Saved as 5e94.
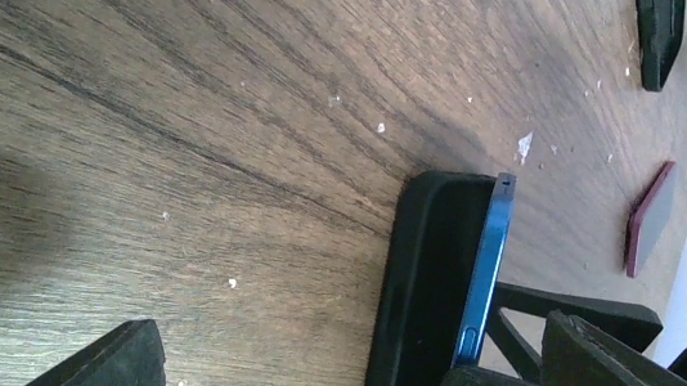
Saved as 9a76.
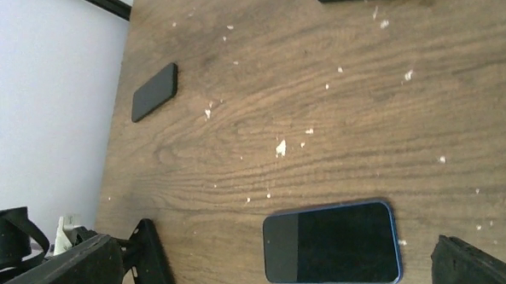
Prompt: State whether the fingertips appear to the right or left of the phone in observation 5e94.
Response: left

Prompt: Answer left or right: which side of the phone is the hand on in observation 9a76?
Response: left

